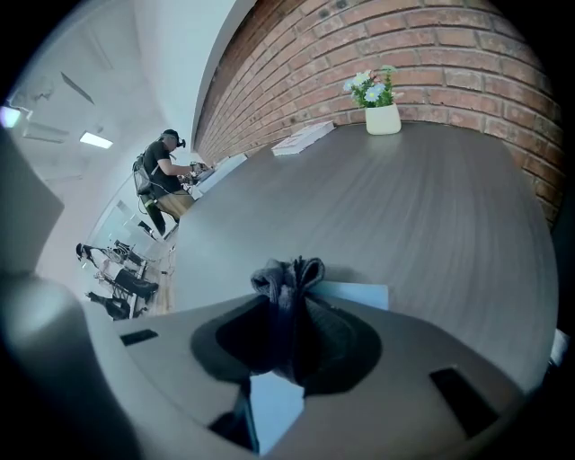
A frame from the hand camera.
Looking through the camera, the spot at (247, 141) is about 1.10 meters away.
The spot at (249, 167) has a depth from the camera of 0.64 meters.
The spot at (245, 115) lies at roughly 0.83 meters from the camera.
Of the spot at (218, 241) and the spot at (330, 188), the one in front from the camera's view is the spot at (330, 188).
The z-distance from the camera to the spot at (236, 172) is 0.69 meters.
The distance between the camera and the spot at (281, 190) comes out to 0.31 meters.
